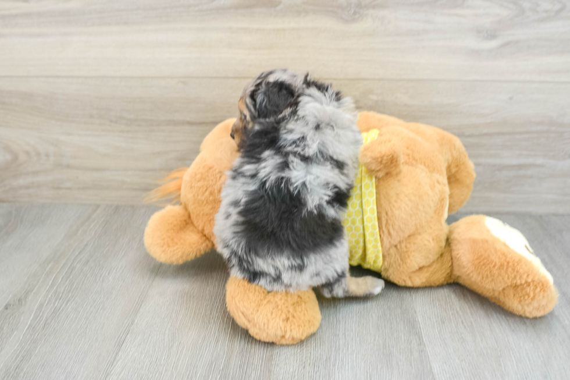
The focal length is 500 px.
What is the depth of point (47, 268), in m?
0.624
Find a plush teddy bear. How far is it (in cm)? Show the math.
Location: (403, 228)
Edges: (150, 219), (525, 240)
Apparent size = sqrt((525 - 150)^2 + (240 - 219)^2) = 376 px
True size: about 40.0 cm
Depth = focal length * true size / apparent size = 500 * 40.0 / 376 = 53.2 cm
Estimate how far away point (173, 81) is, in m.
0.643
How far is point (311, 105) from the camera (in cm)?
46.6
